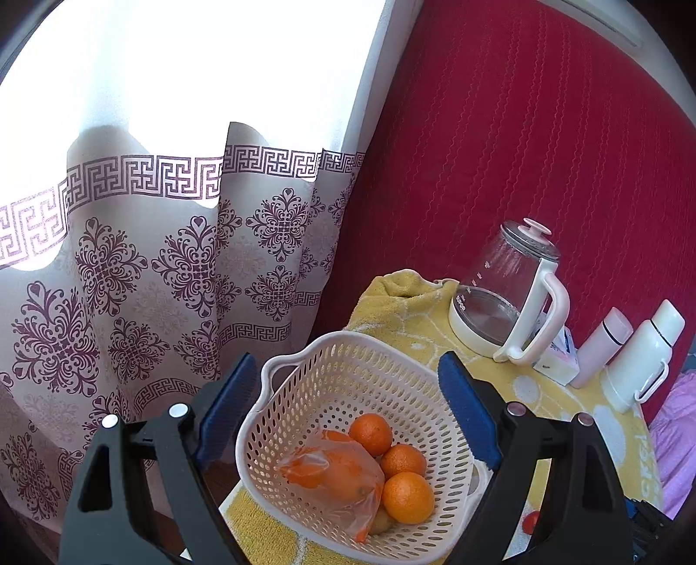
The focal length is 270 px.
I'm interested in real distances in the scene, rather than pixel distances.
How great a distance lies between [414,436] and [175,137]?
39.6 cm

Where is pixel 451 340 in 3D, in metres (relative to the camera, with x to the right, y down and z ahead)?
(0.162, 0.086, 0.381)

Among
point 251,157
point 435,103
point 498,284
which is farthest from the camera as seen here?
point 435,103

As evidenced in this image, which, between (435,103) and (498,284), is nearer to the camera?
(498,284)

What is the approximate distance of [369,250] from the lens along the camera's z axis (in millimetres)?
876

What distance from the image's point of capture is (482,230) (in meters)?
0.72

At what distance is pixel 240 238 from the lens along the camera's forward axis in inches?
18.98

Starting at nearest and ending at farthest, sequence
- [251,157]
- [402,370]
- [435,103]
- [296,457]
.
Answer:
[296,457] → [402,370] → [251,157] → [435,103]

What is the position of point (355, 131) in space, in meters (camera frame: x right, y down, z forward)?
(0.025, -0.371, 0.573)

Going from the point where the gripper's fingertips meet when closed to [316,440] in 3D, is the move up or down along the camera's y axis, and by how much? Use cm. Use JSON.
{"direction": "down", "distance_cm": 8.0}

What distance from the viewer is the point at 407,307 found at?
0.38 m

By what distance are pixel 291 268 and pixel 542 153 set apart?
81.8 centimetres

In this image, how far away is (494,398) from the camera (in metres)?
0.08

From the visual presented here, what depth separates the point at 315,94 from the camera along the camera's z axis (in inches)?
16.96

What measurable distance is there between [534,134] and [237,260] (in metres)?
0.92

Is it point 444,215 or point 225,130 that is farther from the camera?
point 444,215

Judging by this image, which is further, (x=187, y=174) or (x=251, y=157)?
(x=251, y=157)

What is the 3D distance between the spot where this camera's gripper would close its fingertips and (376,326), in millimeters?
210

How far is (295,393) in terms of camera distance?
0.19m

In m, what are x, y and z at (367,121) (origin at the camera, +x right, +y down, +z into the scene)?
(0.063, -0.457, 0.649)

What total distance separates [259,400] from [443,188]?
0.78 m

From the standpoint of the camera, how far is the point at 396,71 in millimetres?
693

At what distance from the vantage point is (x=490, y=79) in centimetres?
58.3

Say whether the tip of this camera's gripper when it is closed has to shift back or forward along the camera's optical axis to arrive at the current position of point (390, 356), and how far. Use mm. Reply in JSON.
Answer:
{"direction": "forward", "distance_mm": 96}

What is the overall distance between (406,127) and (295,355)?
2.665 feet

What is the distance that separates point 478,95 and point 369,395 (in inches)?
35.43

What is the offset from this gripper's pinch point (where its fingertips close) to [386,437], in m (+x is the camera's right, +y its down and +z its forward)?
(0.034, 0.091, 0.062)
